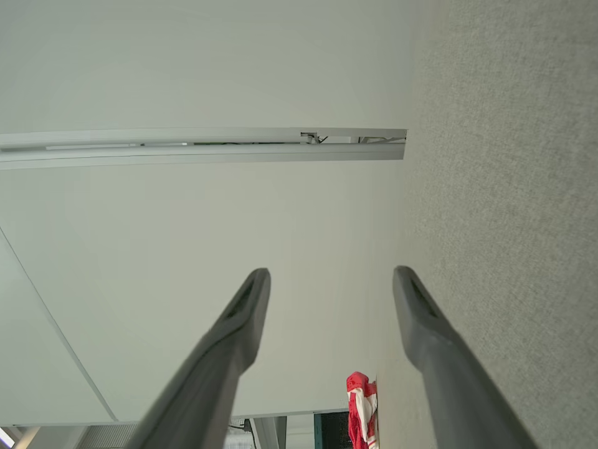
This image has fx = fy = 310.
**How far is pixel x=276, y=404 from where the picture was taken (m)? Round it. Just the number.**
1.18

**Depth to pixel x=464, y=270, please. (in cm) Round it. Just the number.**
21

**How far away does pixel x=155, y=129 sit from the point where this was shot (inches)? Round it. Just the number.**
29

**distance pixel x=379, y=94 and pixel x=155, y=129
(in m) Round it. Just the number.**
0.50

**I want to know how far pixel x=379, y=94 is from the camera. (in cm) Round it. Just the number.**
67

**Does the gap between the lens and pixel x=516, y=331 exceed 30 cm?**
no

